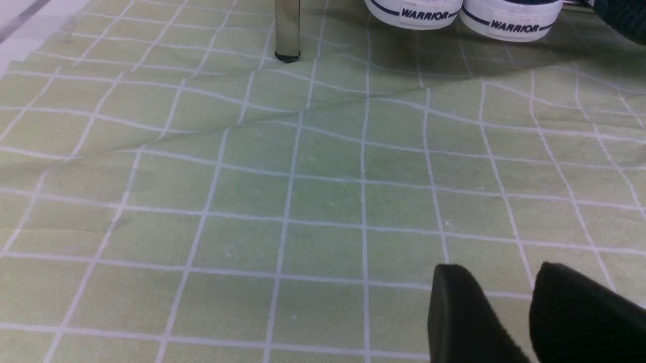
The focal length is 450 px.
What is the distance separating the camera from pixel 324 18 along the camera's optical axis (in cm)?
46.0

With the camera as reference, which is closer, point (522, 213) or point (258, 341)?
point (258, 341)

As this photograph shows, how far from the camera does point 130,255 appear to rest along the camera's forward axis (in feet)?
0.816

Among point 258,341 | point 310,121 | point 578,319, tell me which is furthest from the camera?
point 310,121

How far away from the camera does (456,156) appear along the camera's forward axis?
333 millimetres

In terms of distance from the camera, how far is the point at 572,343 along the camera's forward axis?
102mm

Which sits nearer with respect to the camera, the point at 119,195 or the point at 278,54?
the point at 119,195

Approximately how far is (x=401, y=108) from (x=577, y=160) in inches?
5.32

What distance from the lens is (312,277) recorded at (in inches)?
9.82

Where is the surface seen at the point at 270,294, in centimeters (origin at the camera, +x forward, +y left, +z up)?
(24.0, 2.9, -5.6)

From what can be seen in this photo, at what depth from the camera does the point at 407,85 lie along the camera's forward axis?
0.392m

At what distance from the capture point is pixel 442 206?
0.972ft

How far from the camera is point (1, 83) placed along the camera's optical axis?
0.340 m

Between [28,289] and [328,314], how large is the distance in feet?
0.494

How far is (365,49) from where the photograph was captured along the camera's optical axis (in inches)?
16.87

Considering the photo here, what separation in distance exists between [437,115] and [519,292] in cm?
15.8

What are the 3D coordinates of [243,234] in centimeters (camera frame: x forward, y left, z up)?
(26.5, 4.8, -2.8)

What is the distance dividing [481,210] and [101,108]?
273 mm

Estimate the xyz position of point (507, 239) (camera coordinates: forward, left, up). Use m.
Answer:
(0.282, -0.112, -0.032)

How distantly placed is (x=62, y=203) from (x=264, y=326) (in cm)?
14.3

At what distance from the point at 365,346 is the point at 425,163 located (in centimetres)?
14.7

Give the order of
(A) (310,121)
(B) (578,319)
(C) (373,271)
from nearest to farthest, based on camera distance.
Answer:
(B) (578,319) → (C) (373,271) → (A) (310,121)

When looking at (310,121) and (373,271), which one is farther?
(310,121)
